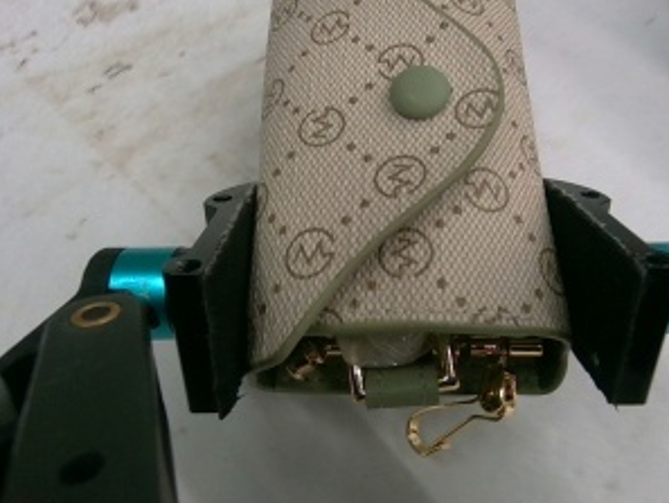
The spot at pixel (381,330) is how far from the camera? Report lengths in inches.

3.1 inches

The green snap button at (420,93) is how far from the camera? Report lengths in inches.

3.5 inches

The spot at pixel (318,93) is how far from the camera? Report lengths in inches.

3.7 inches

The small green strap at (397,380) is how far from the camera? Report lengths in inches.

3.3 inches

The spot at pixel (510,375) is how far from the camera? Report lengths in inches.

3.4 inches

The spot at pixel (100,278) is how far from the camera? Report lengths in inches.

3.2 inches

